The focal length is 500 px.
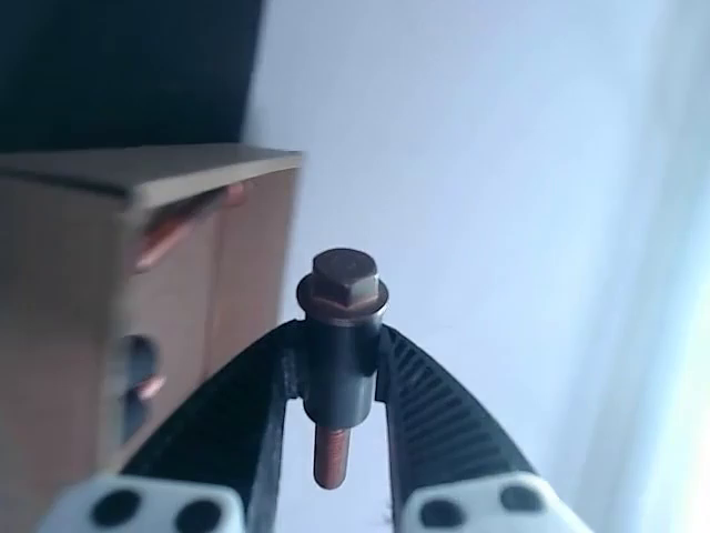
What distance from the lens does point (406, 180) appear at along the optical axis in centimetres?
28.5

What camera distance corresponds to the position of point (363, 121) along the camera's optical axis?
0.277 m

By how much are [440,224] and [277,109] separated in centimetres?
11.2

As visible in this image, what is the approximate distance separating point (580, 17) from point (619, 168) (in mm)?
86

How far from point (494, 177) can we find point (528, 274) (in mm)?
63

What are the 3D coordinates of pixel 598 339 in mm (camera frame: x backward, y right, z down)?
(-313, 154, 50)

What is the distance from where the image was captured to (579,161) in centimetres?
29.0

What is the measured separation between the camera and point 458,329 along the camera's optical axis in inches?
11.99

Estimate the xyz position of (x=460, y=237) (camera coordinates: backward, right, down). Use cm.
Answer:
(-29.4, 6.5, -1.2)

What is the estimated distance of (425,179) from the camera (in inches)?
11.22

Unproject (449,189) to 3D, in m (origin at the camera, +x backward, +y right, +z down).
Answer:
(-0.287, 0.057, -0.039)

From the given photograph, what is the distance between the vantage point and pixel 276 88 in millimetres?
272

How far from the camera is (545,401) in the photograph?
1.052ft

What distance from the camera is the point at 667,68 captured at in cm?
27.8

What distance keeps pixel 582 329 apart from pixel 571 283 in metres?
0.030

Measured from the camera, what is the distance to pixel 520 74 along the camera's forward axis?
28.1 cm

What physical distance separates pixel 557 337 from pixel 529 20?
184mm

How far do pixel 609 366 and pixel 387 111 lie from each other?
0.210m
